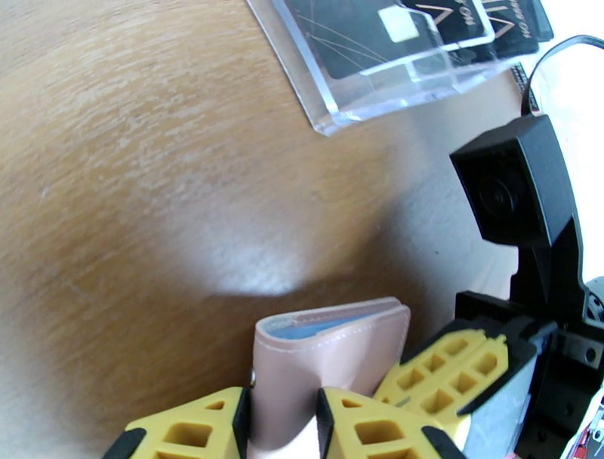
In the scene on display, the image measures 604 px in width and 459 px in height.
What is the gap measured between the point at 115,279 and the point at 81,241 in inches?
0.53

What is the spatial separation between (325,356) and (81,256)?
0.071m

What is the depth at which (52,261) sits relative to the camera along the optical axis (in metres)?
0.061

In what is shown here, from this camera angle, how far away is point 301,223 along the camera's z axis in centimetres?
10.1

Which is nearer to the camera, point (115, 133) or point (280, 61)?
point (115, 133)

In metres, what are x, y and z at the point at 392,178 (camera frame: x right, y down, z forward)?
(0.042, -0.024, 0.123)

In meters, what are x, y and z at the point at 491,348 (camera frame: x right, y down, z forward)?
(0.075, 0.041, 0.094)

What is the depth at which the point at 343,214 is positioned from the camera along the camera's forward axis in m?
0.110

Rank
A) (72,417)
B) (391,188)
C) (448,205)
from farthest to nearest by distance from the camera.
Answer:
(448,205), (391,188), (72,417)

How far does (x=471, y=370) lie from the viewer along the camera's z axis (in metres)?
0.090

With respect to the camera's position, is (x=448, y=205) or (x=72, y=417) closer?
(x=72, y=417)

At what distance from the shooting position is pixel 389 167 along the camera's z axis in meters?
0.121

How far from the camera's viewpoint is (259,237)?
3.66 inches

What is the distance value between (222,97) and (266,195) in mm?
31

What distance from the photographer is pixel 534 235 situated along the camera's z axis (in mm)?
86

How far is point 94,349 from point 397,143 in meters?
0.130

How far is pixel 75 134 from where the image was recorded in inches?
2.39
